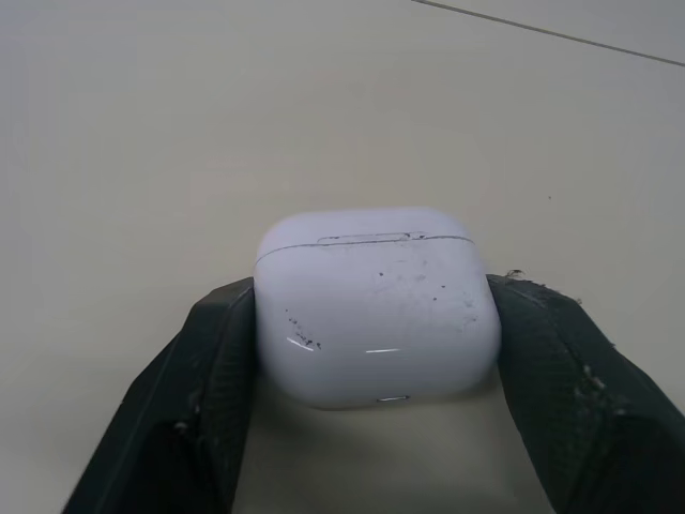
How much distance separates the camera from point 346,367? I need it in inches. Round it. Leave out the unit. 3
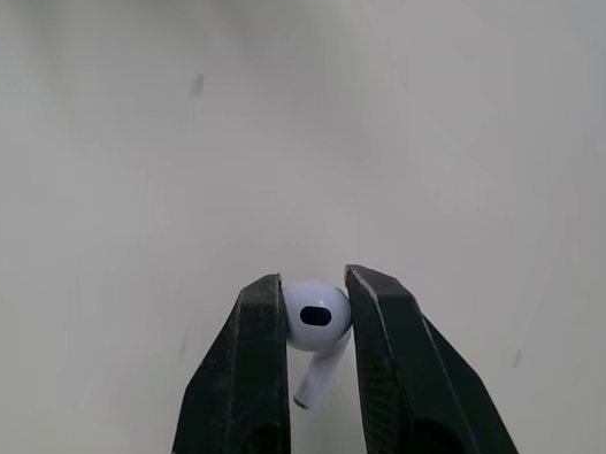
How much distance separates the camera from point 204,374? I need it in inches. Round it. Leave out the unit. 3
